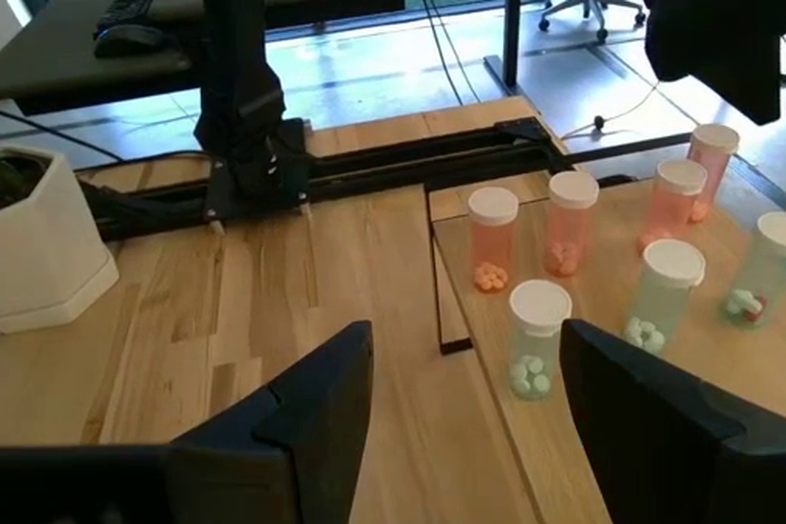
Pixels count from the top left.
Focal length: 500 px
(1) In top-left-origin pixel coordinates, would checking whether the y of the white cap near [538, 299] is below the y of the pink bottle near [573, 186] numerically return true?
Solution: no
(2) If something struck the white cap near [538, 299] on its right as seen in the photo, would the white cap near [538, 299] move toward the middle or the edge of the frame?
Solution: the middle
